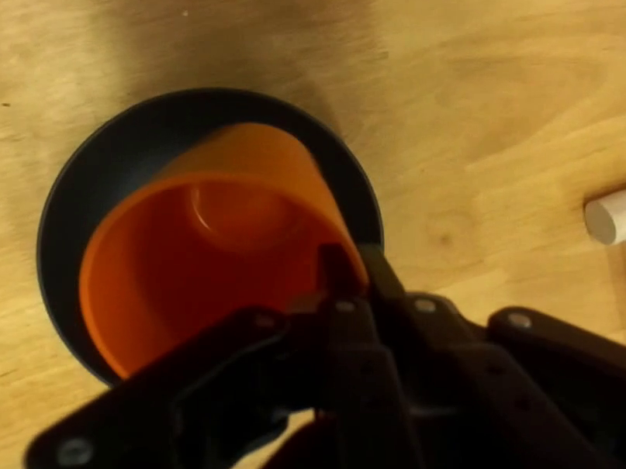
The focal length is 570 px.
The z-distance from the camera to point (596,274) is 16 inches.
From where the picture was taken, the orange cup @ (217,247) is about 9 inches away.
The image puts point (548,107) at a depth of 14 inches.
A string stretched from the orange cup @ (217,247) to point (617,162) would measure 11 inches.
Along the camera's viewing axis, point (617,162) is 15 inches out.
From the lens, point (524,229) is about 15 inches away.
